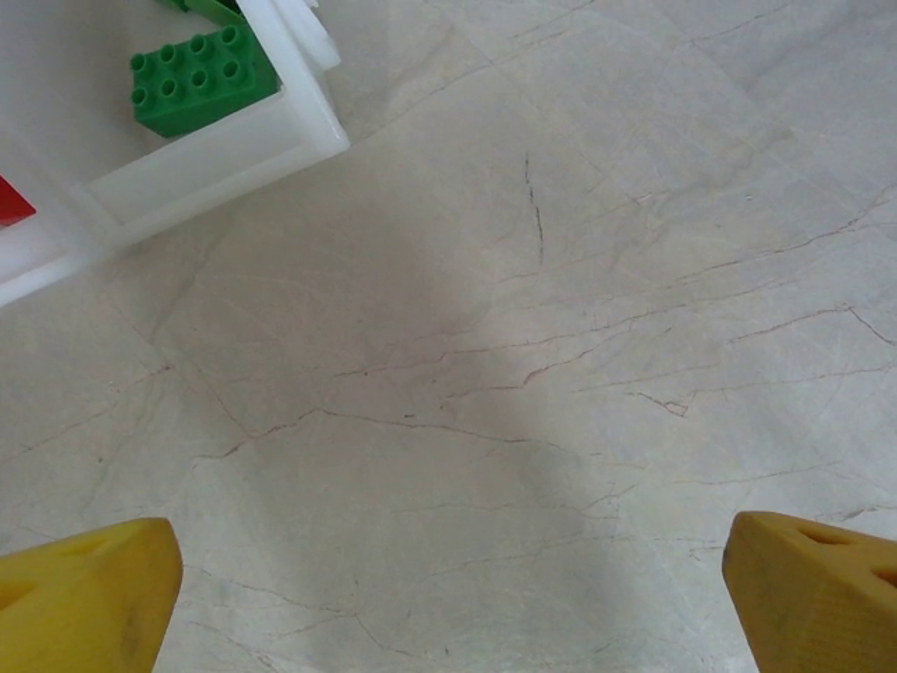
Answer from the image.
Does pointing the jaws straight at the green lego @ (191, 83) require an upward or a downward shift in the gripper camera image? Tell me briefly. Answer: It has to go up to point at the green lego @ (191, 83).
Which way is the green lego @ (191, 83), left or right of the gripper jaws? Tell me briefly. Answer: From what I can see, left.
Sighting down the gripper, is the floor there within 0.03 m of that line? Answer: no
